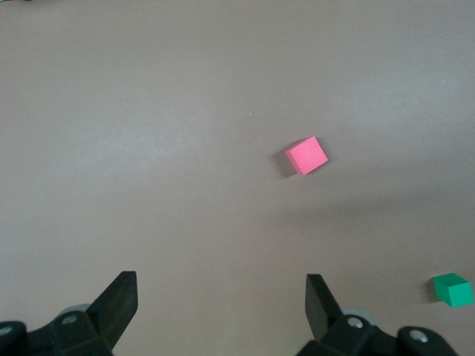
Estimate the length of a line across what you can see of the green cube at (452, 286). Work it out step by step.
Physical size ≈ 7.0 cm
Edge pixels: (450, 274), (457, 306)
Size in pixels = √((457 − 450)² + (306 − 274)²) = 33 px
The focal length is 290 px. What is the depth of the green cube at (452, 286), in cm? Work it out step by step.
Depth = focal length × physical size ÷ size in pixels = 290 × 7.0 ÷ 33 = 61.5 cm
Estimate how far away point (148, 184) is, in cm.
65.6
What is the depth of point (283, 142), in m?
0.647
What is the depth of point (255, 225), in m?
0.664
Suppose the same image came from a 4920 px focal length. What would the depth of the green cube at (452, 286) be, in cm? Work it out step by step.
Depth = focal length × physical size ÷ size in pixels = 4920 × 7.0 ÷ 33 = 1043.6 cm
